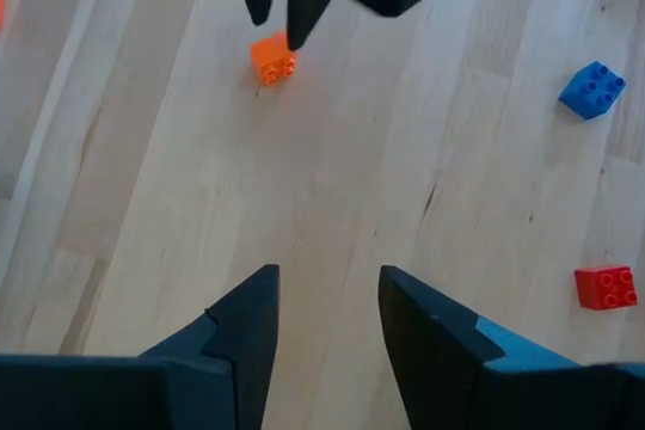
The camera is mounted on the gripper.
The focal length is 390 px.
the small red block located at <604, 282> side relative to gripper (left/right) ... right
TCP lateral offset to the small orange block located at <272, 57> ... left: 28mm
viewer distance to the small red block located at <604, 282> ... 309mm
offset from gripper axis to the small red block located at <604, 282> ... right: 240mm, down: 98mm
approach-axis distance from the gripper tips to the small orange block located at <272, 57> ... 243mm
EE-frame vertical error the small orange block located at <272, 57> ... up: 71mm
